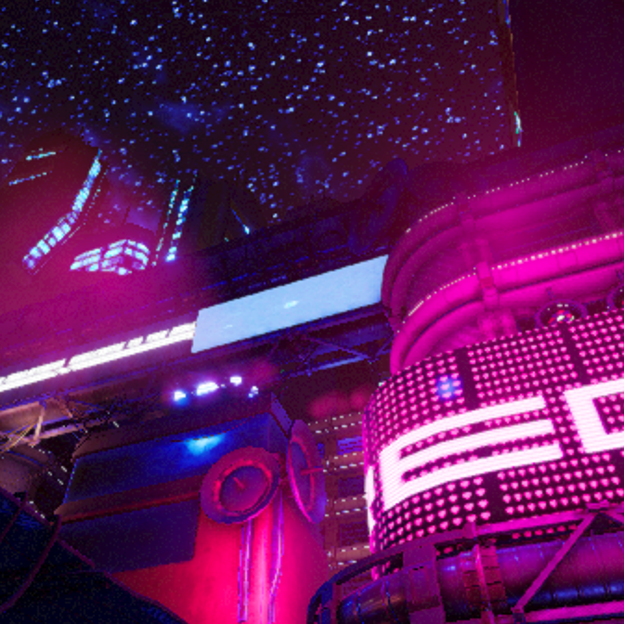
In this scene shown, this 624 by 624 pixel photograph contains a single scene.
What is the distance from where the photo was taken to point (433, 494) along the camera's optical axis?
15.1m

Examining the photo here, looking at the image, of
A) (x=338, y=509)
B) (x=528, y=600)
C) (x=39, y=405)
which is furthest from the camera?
(x=338, y=509)

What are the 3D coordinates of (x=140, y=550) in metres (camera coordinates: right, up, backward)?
(-8.65, -12.07, -28.25)

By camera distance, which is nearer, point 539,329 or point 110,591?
point 110,591

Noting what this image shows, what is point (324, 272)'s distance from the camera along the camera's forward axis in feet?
124

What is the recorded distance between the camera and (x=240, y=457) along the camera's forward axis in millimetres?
28381

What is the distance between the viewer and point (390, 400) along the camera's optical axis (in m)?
18.5

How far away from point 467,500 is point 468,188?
670 inches

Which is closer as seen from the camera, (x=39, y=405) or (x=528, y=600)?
(x=528, y=600)

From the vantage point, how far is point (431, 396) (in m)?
17.4

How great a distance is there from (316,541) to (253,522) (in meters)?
7.51

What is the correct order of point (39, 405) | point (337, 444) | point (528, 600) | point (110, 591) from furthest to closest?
point (337, 444), point (39, 405), point (528, 600), point (110, 591)

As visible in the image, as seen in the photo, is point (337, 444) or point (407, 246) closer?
point (407, 246)

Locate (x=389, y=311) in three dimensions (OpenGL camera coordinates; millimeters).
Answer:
(3527, -145, -27815)

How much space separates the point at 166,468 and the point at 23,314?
17.3m

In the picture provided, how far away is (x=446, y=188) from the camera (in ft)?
90.7

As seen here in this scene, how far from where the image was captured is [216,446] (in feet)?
105

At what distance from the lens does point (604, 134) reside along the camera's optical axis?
3376 cm

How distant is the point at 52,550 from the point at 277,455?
66.1ft

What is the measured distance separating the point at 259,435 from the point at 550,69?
4253cm

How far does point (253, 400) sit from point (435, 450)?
60.8 feet

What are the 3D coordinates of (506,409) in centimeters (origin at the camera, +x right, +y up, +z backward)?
(524, -273, -1603)

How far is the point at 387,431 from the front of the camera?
1783 cm
